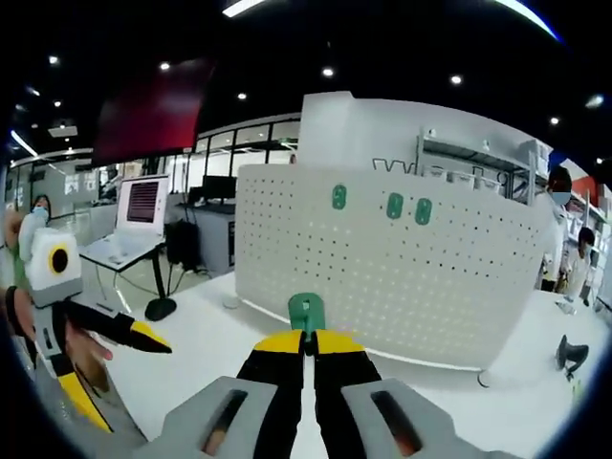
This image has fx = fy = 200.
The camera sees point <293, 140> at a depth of 3.51 meters.
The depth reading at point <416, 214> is 0.30 meters.
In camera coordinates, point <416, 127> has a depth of 2.17 meters.
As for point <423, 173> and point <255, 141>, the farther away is point <255, 141>.
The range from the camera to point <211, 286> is 0.59 meters.
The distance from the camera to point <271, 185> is 0.43 meters.
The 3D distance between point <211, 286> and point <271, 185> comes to 0.39 meters.
